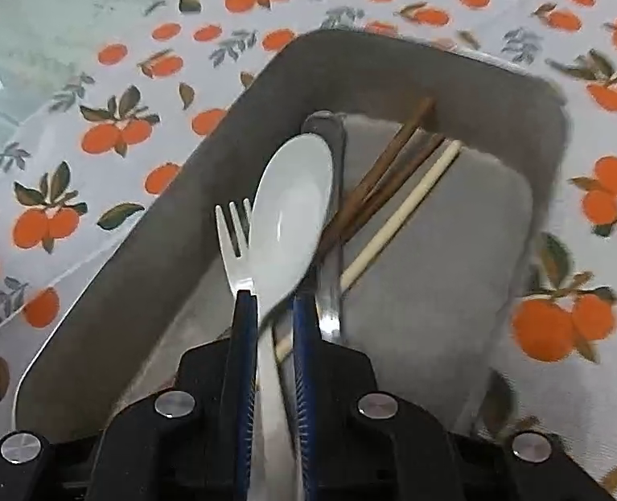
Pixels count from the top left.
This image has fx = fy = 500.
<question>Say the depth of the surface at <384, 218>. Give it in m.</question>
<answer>That's 0.211 m.</answer>
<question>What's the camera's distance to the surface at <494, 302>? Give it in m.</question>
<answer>Roughly 0.186 m from the viewpoint.</answer>
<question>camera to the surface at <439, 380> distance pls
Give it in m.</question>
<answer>Maybe 0.175 m.</answer>
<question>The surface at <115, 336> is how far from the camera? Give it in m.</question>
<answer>About 0.171 m.</answer>
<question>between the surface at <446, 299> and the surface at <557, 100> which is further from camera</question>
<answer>The surface at <446, 299> is the more distant one.</answer>
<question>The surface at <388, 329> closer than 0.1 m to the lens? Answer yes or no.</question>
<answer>no</answer>
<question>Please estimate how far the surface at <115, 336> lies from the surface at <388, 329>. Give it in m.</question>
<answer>Looks like 0.102 m.</answer>
